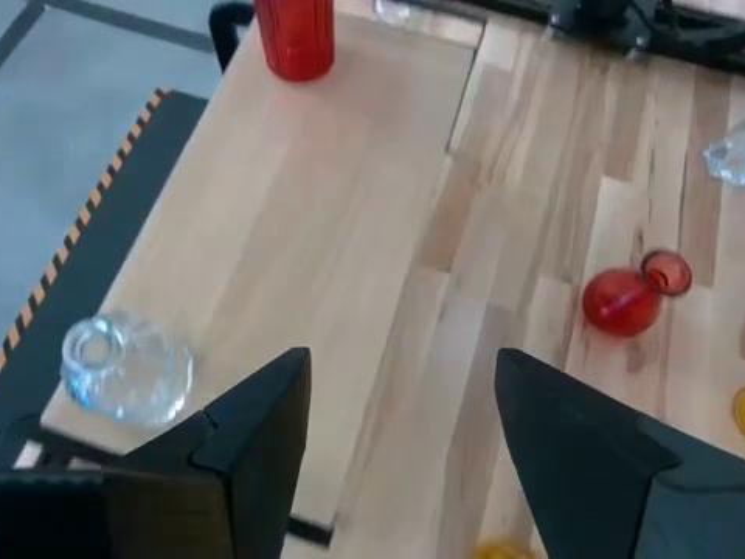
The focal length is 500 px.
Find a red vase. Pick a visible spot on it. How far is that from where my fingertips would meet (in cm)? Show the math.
Where the fingertips would meet: at (411, 371), depth ≈ 11.0 cm
Red vase: at (626, 292), depth ≈ 44.9 cm
Ahead = object depth - fingertip depth = 44.9 - 11.0 = 33.9 cm
Right of the fingertips ≈ 22.5 cm
Down from the fingertips ≈ -1.1 cm
Straight-line distance = √(ahead² + right² + down²) = √(33.9² + 22.5² + (-1.1)²) = 40.7 cm
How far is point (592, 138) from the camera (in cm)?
58.9
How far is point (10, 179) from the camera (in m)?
1.497
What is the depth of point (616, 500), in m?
0.065
